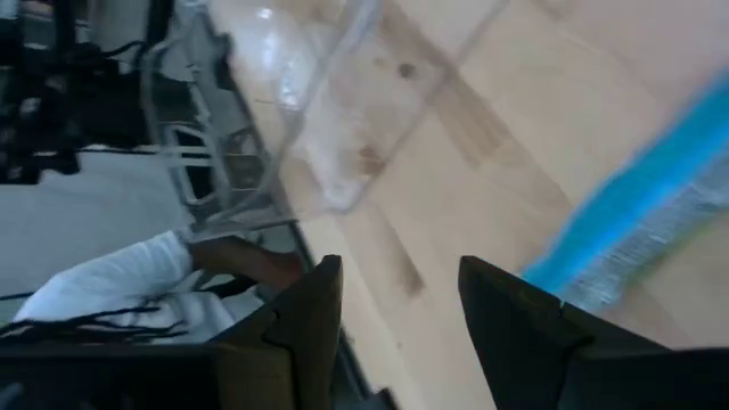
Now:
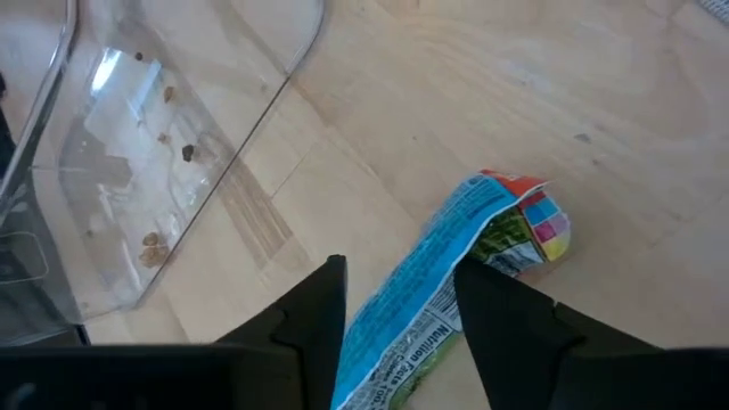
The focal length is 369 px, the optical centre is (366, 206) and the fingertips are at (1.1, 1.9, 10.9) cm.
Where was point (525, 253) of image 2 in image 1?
out of view
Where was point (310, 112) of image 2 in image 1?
[536, 11]
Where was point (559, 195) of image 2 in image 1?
out of view
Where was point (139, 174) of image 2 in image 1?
[353, 96]
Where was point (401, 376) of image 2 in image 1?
[644, 254]
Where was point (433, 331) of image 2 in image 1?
[693, 208]
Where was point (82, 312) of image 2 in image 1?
[298, 215]
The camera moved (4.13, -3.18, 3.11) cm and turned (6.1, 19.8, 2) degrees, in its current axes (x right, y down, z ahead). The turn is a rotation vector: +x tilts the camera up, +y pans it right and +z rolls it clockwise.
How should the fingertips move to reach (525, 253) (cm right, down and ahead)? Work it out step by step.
Match in image 1: out of view, so can't triangulate
Estimated depth ~ 10.9 cm
Right of the camera = (x - centre x) * depth / focal length = (525 - 366) * 10.9 / 369 = 4.7 cm
Down from the camera = (y - centre y) * depth / focal length = (253 - 206) * 10.9 / 369 = 1.4 cm
From the fingertips = (right, down, depth) - fingertips = (4.7, 1.4, 10.9) - (1.1, 1.9, 10.9) = (3.6, -0.5, 0.0) cm
Would the fingertips close on that exact spot? maybe
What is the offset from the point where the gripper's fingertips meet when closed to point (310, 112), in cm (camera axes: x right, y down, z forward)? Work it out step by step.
Match in image 1: (536, 11)
Lens distortion: small
Without the rotation = (536, 11) rotated by (-6.1, -19.8, -2) degrees = (388, 70)
Parallax in x = 388 - 310 = 78 px
Pixels from centre = 388 - 366 = 22 px
Depth = (focal length * move right - pixels from centre * move ahead) / parallax = (369 * 4.13 - 22 * 3.11) / 78 = (1523.97 - 68.42) / 78 = 1455.55 / 78 = 18.7 cm
Right of the camera = (x - centre x) * depth / focal length = (310 - 366) * 18.7 / 369 = -2.8 cm
Down from the camera = (y - centre y) * depth / focal length = (112 - 206) * 18.7 / 369 = -4.8 cm
From the fingertips = (right, down, depth) - fingertips = (-2.8, -4.8, 18.7) - (1.1, 1.9, 10.9) = (-3.9, -6.7, 7.8) cm
Would the fingertips close on that exact spot? no
